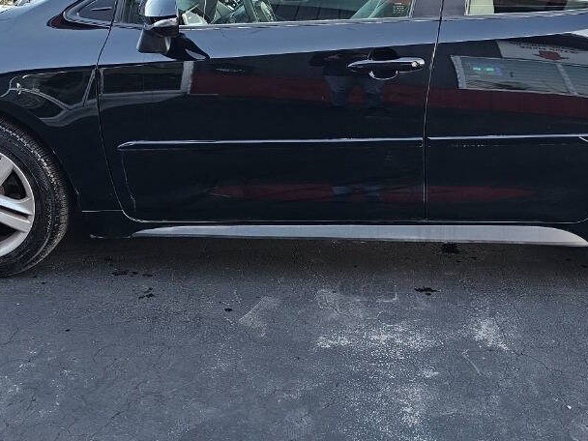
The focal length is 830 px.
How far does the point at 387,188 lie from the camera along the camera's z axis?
3369mm

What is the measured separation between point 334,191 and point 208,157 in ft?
1.72

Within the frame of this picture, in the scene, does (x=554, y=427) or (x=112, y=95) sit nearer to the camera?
(x=554, y=427)

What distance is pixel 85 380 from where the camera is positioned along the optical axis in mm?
3013

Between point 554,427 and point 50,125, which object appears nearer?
point 554,427

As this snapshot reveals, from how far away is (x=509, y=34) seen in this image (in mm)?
3109

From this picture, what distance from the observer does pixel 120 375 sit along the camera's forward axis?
3037mm

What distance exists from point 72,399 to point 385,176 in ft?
4.63

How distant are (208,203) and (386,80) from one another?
0.91 meters

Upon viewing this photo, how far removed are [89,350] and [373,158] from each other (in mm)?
1293

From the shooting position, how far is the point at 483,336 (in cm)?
323

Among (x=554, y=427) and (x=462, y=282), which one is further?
(x=462, y=282)

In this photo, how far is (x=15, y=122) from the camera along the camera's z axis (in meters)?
3.47

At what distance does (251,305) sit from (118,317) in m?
0.53

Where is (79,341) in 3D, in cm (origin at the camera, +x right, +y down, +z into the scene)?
(-80, 45, 324)

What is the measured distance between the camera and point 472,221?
3.44 meters

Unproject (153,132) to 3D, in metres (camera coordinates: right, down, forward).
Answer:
(-0.56, -0.35, 3.36)

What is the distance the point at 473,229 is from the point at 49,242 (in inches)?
70.3

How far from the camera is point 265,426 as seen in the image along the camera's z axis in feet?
9.03

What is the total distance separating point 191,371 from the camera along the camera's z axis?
10.0 ft

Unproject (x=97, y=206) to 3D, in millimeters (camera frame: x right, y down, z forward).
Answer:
(-816, -64, 3556)
